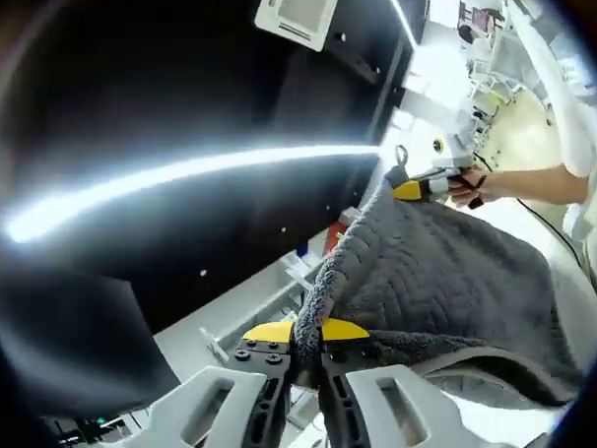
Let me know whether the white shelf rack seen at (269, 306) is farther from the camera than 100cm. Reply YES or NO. YES
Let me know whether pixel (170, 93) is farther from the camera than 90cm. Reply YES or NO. YES
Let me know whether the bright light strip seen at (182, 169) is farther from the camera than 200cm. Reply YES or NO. NO
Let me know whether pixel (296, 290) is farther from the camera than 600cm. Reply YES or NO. NO
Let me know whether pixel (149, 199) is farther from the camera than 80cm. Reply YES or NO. YES
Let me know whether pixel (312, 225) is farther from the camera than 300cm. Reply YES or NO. YES
